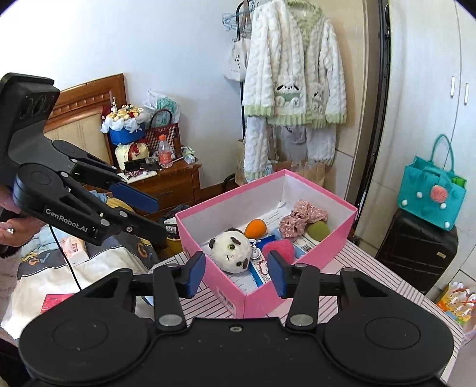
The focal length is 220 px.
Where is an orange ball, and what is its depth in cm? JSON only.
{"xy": [255, 230], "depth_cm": 46.6}
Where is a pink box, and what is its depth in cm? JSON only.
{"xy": [280, 190], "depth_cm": 53.9}
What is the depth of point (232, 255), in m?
0.369
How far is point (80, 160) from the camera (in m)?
0.185
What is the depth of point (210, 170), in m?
1.660
